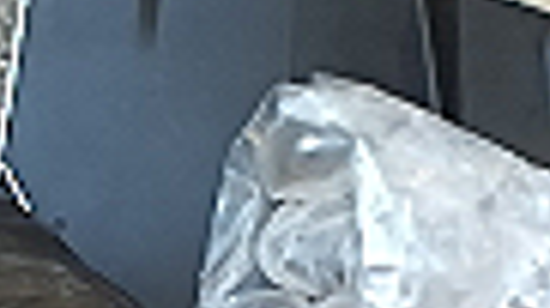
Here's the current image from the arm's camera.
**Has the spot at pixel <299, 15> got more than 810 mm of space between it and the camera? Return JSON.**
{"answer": false}

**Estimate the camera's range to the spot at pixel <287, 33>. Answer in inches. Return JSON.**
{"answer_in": 19.9}

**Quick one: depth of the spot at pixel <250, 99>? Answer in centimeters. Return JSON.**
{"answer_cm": 47.8}

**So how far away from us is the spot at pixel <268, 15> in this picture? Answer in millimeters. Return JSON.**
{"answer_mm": 502}

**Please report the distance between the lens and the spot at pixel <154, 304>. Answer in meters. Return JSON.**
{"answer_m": 0.413}

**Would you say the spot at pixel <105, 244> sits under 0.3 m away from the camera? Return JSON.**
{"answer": false}

